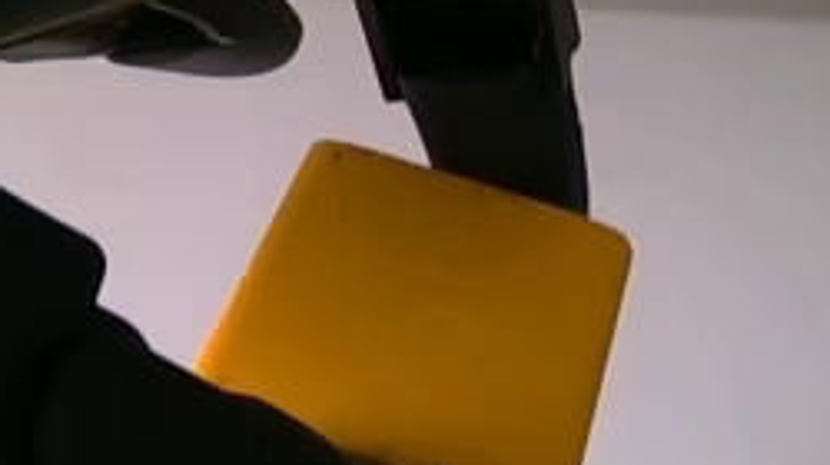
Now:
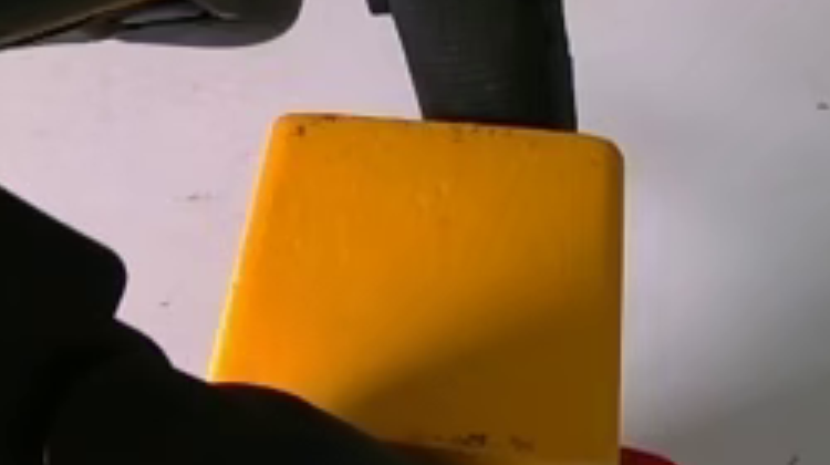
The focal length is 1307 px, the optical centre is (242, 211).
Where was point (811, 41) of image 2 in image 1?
out of view
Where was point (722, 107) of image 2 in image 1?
out of view
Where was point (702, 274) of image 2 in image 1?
out of view
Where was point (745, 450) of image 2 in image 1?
out of view
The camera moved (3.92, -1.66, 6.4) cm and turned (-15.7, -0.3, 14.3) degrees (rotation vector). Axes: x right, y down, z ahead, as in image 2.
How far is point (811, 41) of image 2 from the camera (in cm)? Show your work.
Same point in image 1: out of view, so can't triangulate
Estimated depth: about 31.1 cm
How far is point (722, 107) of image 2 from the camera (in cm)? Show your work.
Same point in image 1: out of view, so can't triangulate
Estimated depth: about 29.9 cm
